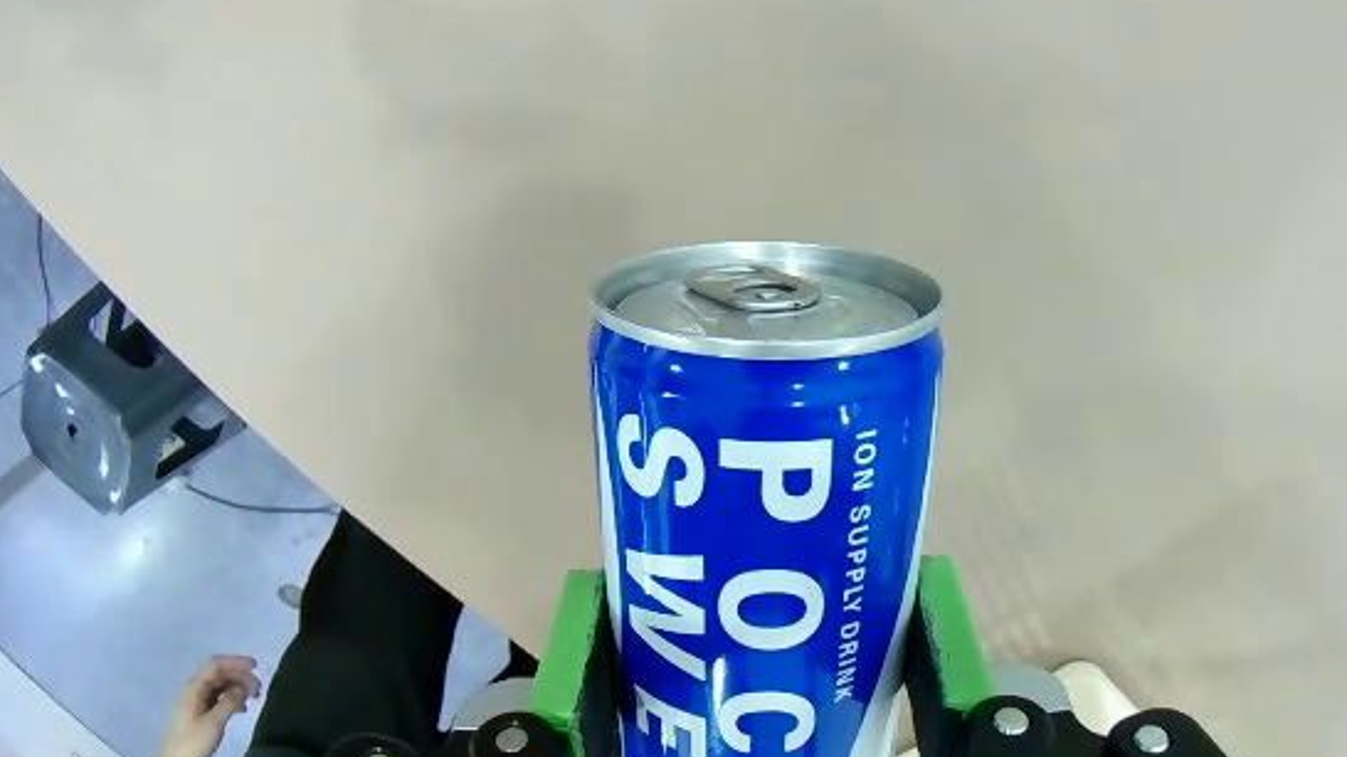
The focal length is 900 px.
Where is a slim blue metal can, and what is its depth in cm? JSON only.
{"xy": [761, 371], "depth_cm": 10.6}
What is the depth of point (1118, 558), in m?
0.450
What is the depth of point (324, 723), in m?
0.720
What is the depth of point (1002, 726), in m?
0.101
